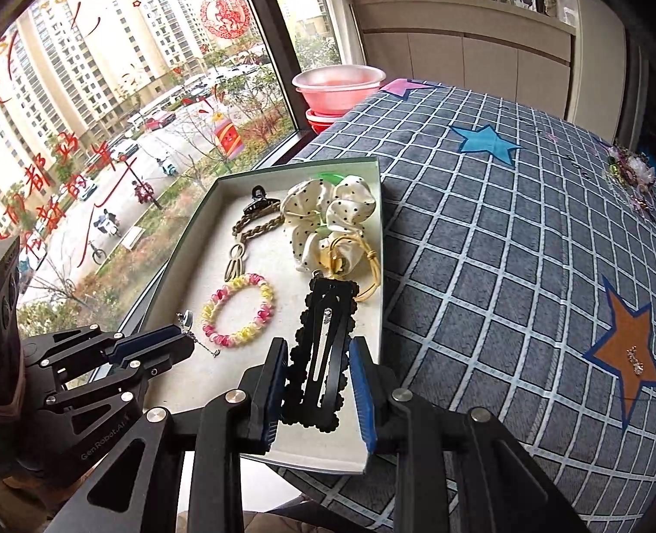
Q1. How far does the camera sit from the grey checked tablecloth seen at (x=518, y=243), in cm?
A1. 21.4 centimeters

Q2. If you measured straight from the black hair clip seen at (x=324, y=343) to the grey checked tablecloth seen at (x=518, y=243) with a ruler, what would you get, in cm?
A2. 21.8 centimeters

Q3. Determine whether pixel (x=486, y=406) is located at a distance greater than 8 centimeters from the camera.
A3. Yes

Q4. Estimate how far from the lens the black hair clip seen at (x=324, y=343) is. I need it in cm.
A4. 12.8 centimeters

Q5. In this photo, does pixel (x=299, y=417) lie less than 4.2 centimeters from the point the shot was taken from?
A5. No

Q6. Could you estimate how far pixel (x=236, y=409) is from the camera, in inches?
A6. 2.8 inches

